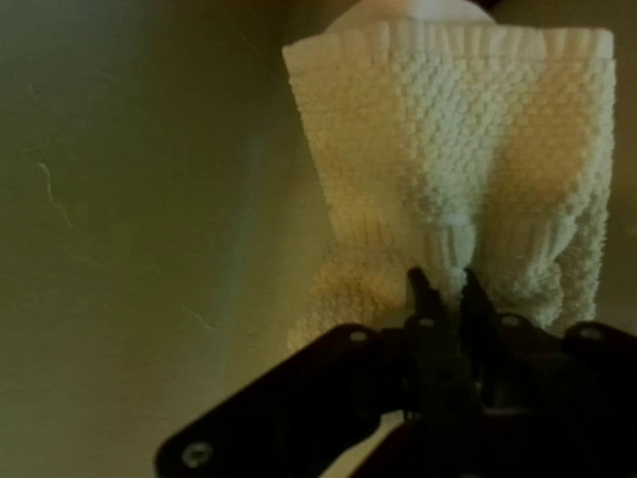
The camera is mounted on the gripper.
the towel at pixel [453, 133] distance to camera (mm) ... 146
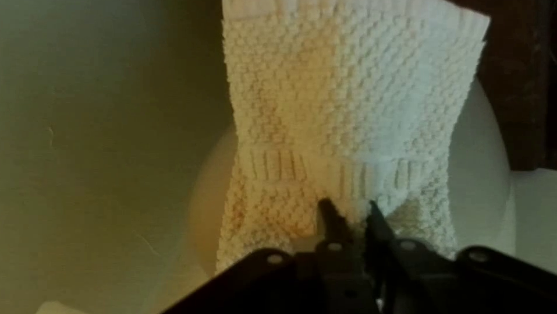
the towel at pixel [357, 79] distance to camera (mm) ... 147
